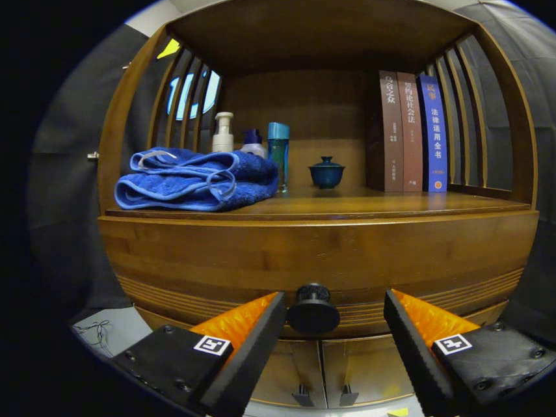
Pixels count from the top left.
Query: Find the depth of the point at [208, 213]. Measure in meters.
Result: 0.180
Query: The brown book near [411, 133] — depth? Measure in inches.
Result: 11.5
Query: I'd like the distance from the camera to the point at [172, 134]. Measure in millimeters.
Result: 344
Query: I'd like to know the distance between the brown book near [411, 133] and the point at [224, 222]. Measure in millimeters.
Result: 337
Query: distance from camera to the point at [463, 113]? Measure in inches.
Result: 9.1
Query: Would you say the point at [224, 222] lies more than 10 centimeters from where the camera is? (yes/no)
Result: Yes
